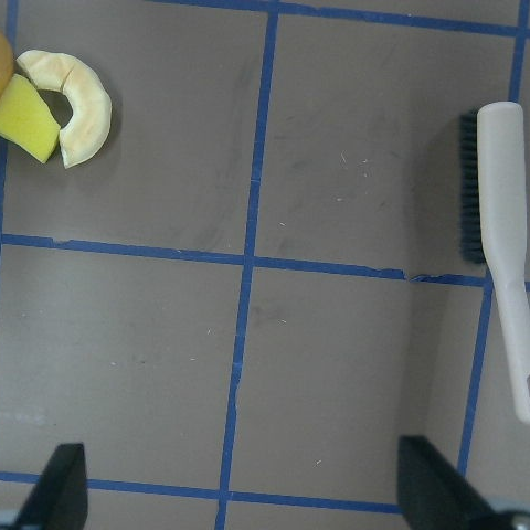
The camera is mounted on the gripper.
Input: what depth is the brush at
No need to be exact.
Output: 438 millimetres
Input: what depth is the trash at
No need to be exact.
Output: 456 millimetres
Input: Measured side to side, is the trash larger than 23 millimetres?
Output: yes
